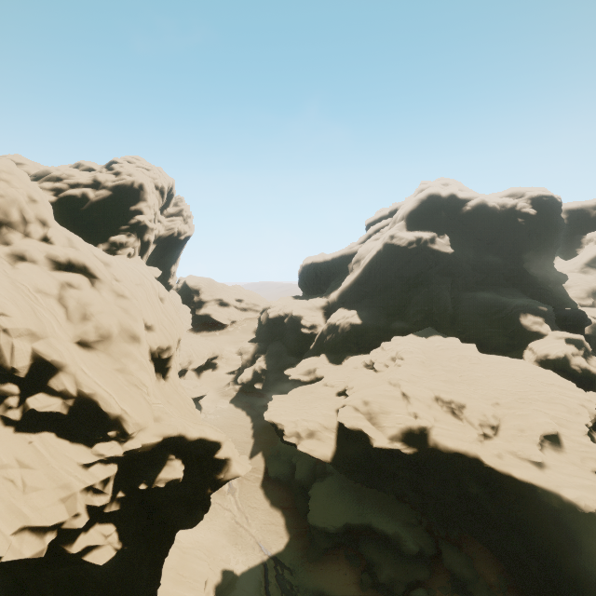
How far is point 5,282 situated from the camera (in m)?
22.8

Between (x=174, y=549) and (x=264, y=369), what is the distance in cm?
3440

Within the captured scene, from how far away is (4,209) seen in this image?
27.1 meters

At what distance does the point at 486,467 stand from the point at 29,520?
34052 mm

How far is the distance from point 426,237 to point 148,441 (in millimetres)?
59262

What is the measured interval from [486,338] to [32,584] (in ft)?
198

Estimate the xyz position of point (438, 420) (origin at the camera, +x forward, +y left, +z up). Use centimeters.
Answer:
(3136, -1475, -1289)

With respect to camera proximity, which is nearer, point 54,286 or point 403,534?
point 54,286

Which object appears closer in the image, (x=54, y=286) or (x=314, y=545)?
(x=54, y=286)

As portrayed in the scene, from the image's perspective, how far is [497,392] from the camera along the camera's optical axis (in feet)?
114

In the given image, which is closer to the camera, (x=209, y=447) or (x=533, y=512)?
(x=209, y=447)

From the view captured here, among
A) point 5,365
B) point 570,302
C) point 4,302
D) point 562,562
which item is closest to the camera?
point 5,365

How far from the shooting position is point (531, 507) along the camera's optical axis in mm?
25391

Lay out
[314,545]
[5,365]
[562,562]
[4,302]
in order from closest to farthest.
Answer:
1. [5,365]
2. [4,302]
3. [562,562]
4. [314,545]

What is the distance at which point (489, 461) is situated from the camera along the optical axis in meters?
27.4

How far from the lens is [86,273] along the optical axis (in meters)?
27.2

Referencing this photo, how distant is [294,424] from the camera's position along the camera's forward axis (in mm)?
34312

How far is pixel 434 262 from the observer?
60.5 metres

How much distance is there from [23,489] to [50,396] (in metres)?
5.56

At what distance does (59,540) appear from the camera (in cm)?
1636

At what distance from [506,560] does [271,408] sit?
2624 cm

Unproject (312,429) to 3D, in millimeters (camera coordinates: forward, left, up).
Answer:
(33562, -1626, -14841)

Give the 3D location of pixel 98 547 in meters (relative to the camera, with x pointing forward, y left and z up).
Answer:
(17.34, 11.63, -14.50)
